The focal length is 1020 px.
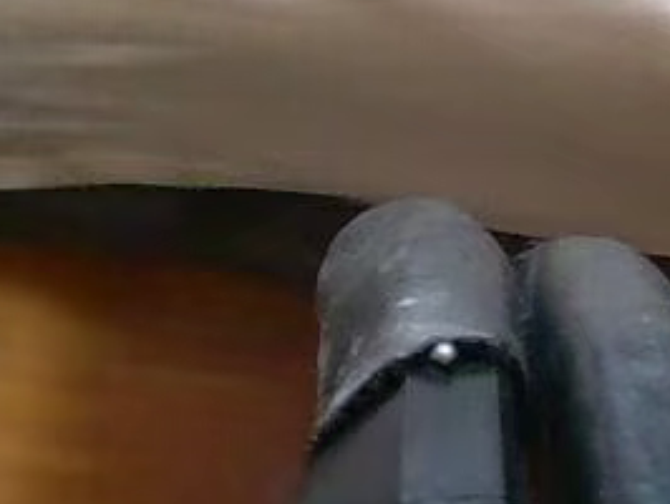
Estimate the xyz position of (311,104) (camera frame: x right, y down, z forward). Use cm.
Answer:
(-0.9, -5.1, 35.2)

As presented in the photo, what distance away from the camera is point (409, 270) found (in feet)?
0.26

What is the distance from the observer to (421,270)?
7.8 cm

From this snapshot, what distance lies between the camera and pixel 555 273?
0.08 meters

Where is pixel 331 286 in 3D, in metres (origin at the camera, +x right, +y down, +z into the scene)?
(0.000, 0.003, 0.086)

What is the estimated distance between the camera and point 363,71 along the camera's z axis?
334 millimetres

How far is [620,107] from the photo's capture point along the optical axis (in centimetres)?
32.8

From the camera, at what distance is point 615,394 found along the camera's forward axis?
0.06 m

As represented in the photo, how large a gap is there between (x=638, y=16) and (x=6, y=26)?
0.20m

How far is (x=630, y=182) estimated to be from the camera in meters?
0.37

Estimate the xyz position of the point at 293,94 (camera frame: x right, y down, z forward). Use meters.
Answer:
(-0.015, -0.054, 0.349)

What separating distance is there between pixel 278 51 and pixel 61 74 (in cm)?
7.9

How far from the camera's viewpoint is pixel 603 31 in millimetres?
308

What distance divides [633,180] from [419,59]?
99mm

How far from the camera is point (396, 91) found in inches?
13.37
